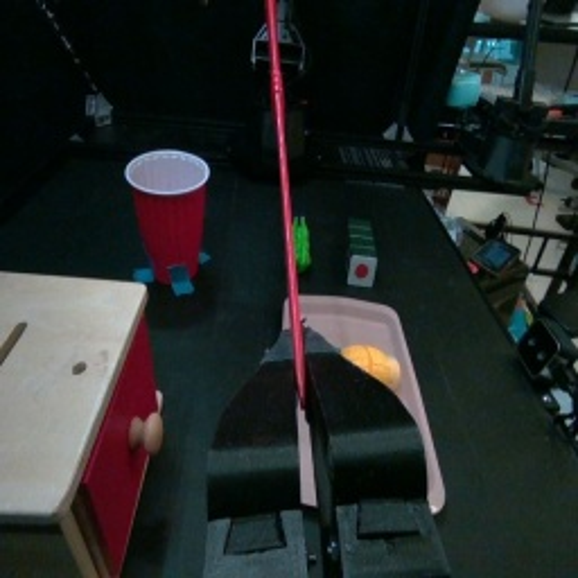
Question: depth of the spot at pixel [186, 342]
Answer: about 16.5 in

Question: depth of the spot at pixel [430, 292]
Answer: about 20.7 in

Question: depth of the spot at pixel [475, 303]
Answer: about 20.4 in

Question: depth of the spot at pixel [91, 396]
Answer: about 8.6 in

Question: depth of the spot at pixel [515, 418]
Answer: about 15.4 in

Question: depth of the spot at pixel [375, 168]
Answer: about 30.2 in

